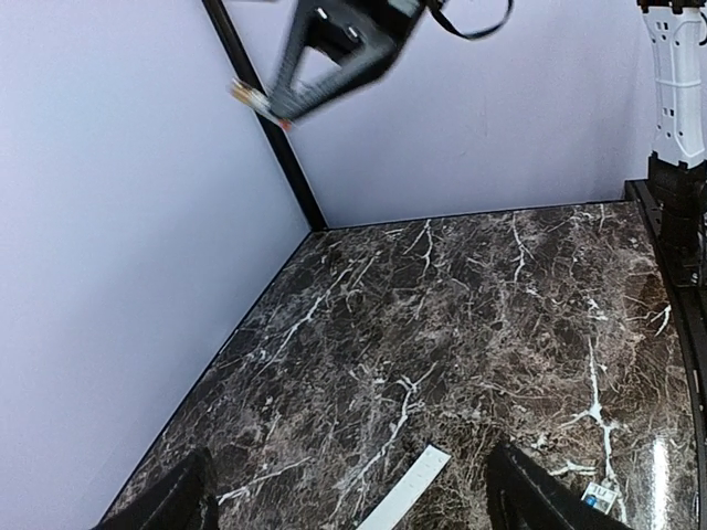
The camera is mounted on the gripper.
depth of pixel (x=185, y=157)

25.4 in

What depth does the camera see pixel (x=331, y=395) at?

19.0 in

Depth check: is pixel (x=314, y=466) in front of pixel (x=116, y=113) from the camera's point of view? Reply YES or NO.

YES

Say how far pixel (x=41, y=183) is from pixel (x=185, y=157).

11.0 in

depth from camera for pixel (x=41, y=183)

16.4 in

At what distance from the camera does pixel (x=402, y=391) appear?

17.6 in

